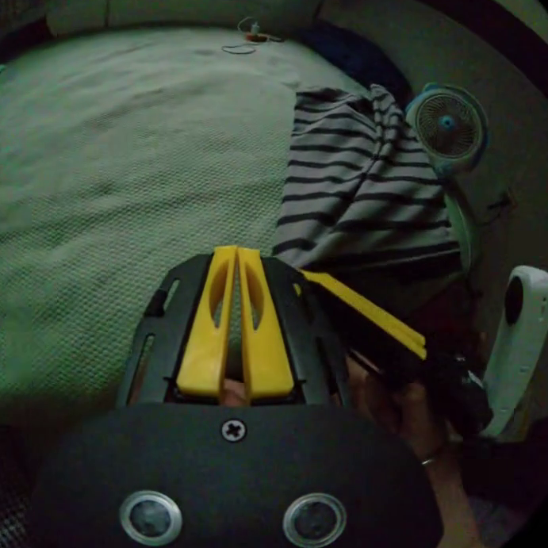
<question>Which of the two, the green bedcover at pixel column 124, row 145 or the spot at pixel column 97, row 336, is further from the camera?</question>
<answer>The green bedcover at pixel column 124, row 145</answer>
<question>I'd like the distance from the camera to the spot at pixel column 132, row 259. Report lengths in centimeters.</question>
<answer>Roughly 24.8 centimeters</answer>
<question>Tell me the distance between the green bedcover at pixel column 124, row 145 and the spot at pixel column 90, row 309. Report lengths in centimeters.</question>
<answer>Roughly 30.4 centimeters</answer>
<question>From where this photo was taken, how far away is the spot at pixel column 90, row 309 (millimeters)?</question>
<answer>Roughly 212 millimeters</answer>
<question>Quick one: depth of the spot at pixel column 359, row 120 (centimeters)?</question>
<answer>Roughly 41.5 centimeters</answer>
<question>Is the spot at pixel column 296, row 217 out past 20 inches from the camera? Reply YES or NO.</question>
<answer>NO</answer>
